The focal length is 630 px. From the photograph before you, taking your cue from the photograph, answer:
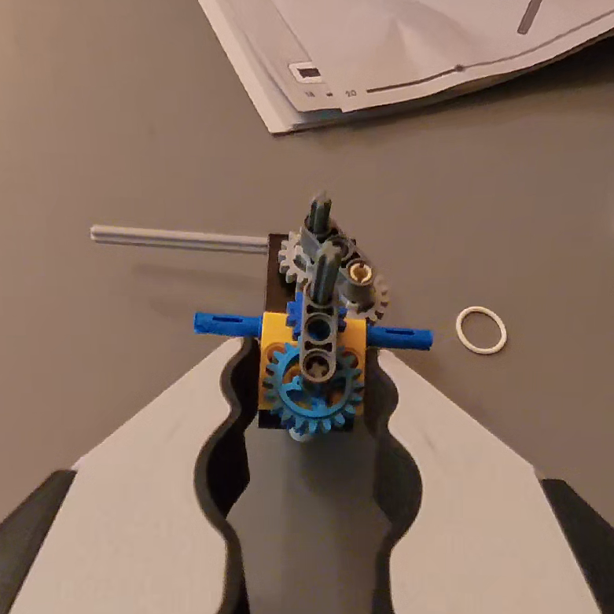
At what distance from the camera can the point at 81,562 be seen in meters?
0.076

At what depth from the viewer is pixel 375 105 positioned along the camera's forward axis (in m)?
0.232

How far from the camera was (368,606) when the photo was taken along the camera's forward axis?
5.79 inches

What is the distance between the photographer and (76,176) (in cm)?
20.5

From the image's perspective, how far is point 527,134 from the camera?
0.248 meters

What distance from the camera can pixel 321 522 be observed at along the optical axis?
15.7 centimetres

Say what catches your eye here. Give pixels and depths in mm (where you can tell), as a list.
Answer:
- long grey axle [178,237]: 193 mm
- small lego assembly [314,350]: 134 mm
- white ring [481,330]

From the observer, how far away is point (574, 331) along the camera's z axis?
0.664ft

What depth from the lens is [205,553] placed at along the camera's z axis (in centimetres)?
7.7
